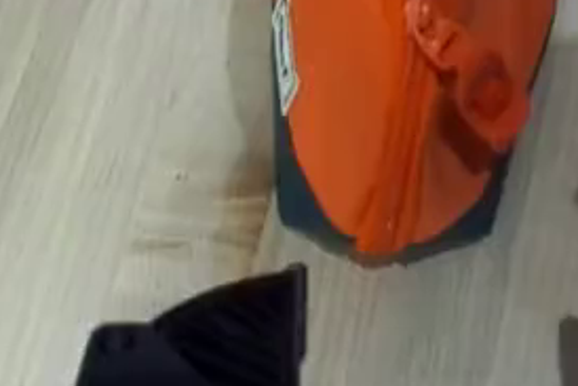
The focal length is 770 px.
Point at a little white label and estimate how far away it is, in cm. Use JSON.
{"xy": [283, 45], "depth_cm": 25.8}
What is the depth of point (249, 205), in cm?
28.5
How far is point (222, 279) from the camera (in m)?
0.278
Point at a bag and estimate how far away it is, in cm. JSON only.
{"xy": [406, 60], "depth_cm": 20.3}
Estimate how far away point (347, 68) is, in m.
0.222
